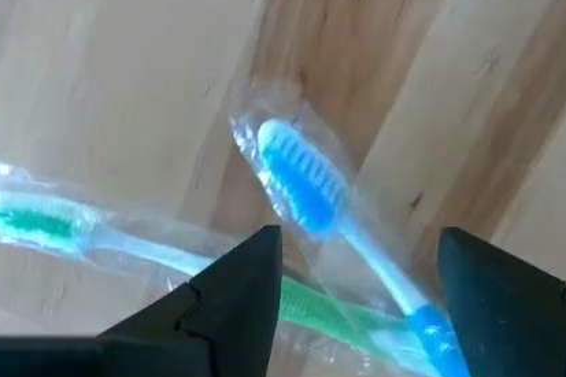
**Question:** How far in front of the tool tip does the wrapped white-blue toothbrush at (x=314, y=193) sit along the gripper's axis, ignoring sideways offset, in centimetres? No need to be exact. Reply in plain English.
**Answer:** The along-axis distance from the fingertips to the wrapped white-blue toothbrush at (x=314, y=193) works out to 2 centimetres.

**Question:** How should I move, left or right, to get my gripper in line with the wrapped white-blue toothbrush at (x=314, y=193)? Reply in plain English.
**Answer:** To center on the wrapped white-blue toothbrush at (x=314, y=193), the arm must translate left.

